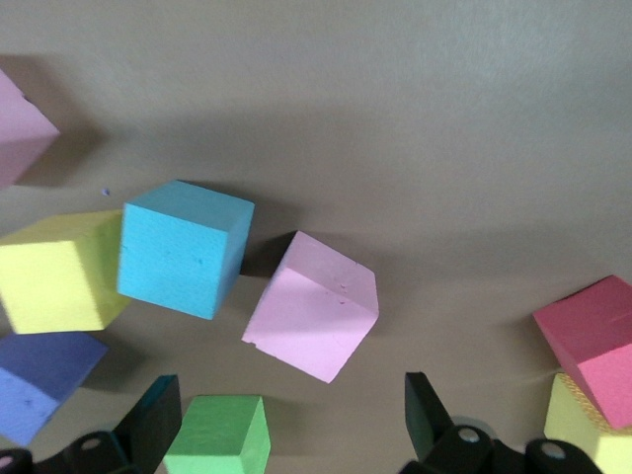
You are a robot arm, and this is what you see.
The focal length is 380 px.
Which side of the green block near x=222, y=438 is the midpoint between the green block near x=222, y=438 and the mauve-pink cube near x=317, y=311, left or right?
right
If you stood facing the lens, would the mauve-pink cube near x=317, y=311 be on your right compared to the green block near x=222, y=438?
no
